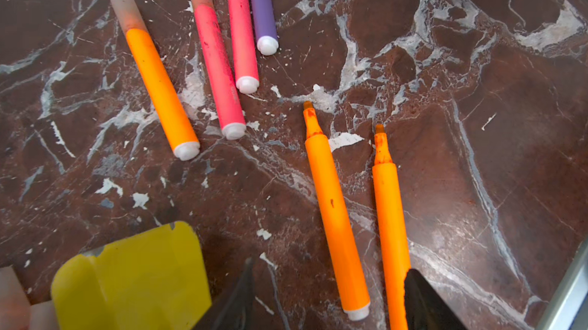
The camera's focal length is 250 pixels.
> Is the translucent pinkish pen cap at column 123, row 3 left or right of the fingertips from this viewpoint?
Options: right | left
left
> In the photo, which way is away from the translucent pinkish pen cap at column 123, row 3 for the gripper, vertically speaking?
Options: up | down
down
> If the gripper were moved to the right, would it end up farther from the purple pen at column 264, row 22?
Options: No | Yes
Yes
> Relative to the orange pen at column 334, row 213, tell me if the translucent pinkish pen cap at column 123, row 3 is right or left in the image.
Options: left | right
left
